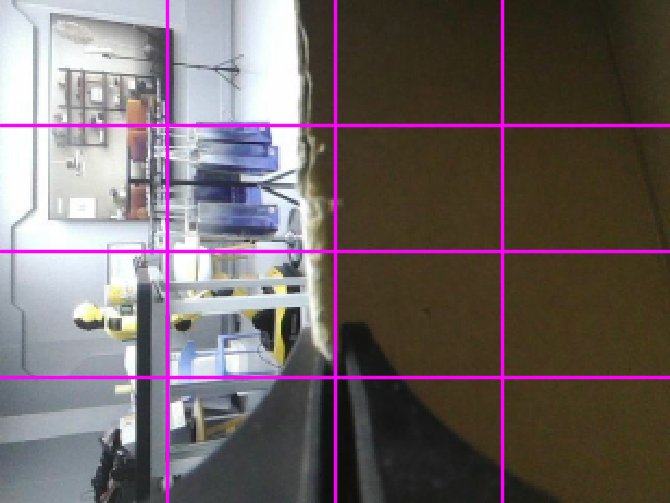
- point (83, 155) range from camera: 574 cm
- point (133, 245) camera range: 567 cm
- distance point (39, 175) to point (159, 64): 175 cm
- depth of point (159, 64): 583 cm
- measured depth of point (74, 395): 505 cm
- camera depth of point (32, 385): 496 cm
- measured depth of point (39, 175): 552 cm
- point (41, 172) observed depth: 554 cm
